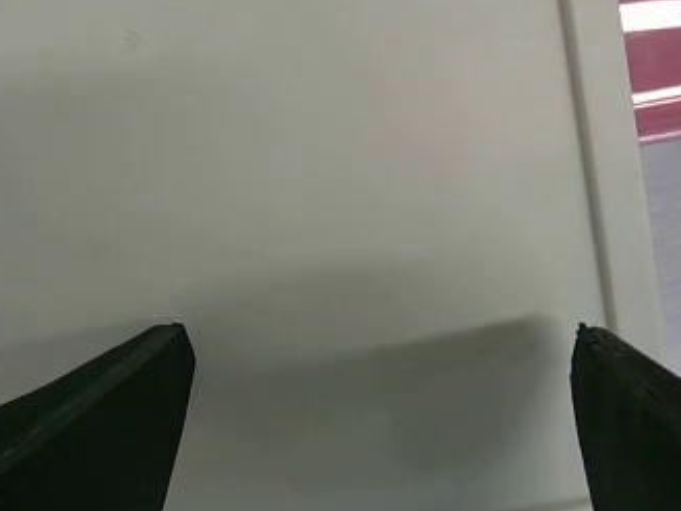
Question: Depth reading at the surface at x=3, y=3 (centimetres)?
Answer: 14.6 centimetres.

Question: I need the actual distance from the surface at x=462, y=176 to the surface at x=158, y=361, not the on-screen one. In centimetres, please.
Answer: 6.4 centimetres.

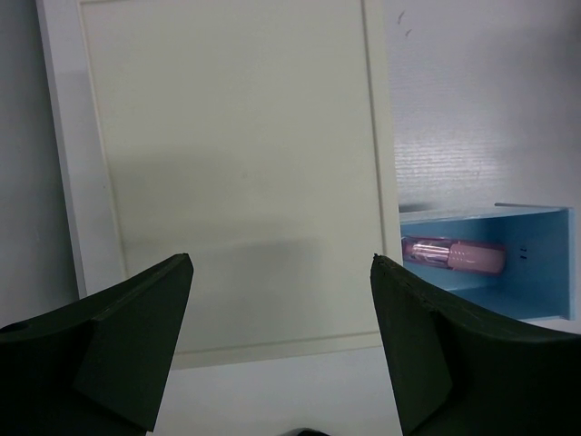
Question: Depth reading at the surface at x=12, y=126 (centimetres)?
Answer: 36.7 centimetres.

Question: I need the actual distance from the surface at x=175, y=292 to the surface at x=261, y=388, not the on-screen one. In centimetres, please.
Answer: 30.3 centimetres.

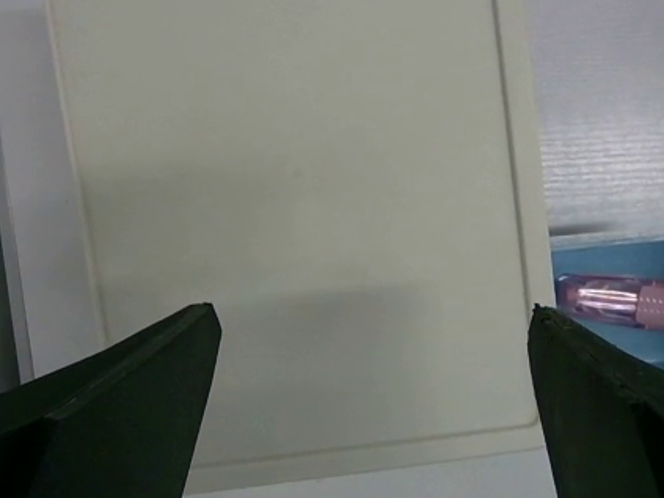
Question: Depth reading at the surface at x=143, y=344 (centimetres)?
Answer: 11.8 centimetres.

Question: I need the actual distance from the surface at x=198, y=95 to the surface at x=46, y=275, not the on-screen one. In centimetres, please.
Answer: 23.2 centimetres.

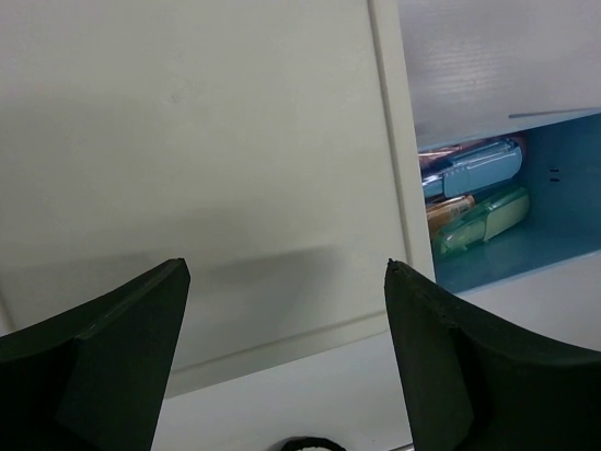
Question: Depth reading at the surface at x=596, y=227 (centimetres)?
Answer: 22.9 centimetres.

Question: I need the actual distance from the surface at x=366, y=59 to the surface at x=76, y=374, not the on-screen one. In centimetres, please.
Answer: 14.2 centimetres.

